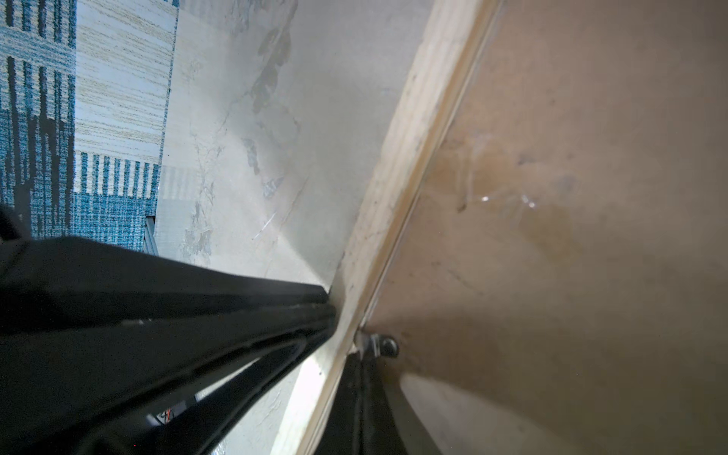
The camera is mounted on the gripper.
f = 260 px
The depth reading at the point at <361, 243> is 11 cm.
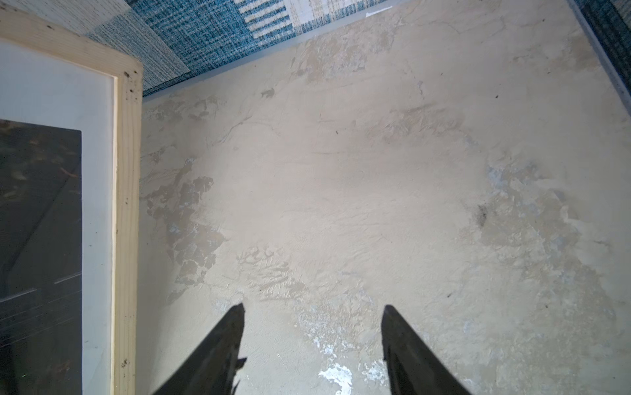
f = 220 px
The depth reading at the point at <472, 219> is 23 cm.
